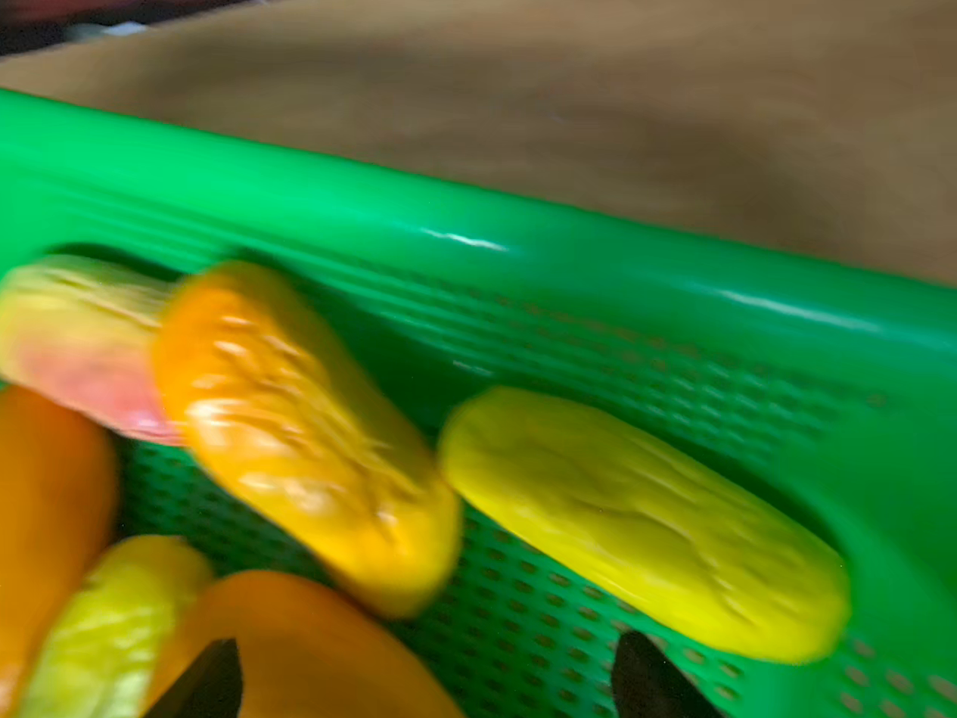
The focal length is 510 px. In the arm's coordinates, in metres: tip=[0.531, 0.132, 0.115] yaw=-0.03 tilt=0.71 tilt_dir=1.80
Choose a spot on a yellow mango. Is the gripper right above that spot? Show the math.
Yellow mango: pixel (594, 489)
Where the gripper would land: (470, 583)
Gap right in the picture ≈ 0.039 m
Gap up in the picture ≈ 0.030 m
Picture right, in the arm's axes = (cos(yaw), sin(yaw)) = (cos(-0.03), sin(-0.03)) = (1.000, -0.030)
Picture up, in the arm's axes = (-sin(yaw), cos(yaw)) = (0.030, 1.000)
Move = gap right × picture right + gap up × picture up = 0.039 × (1.000, -0.030) + 0.030 × (0.030, 1.000) = (0.040, 0.029) m
Goal = tip + move = (0.531, 0.132) + (0.040, 0.029) = (0.571, 0.161) m
Distance to move = √(0.040² + 0.029²) = 0.049 m
Lined up (within 0.02 m)? 0.049 ≥ 0.02, so no
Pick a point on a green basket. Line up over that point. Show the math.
Green basket: pixel (921, 414)
Where the gripper would land: (470, 583)
Gap right in the picture ≈ 0.108 m
Gap up in the picture ≈ 0.046 m
Picture right, in the arm's axes = (cos(yaw), sin(yaw)) = (cos(-0.03), sin(-0.03)) = (1.000, -0.030)
Picture up, in the arm's axes = (-sin(yaw), cos(yaw)) = (0.030, 1.000)
Move = gap right × picture right + gap up × picture up = 0.108 × (1.000, -0.030) + 0.046 × (0.030, 1.000) = (0.109, 0.043) m
Goal = tip + move = (0.531, 0.132) + (0.109, 0.043) = (0.640, 0.175) m
Distance to move = √(0.109² + 0.043²) = 0.117 m
Lined up to begin with (within 0.02 m)? 0.117 ≥ 0.02, so no
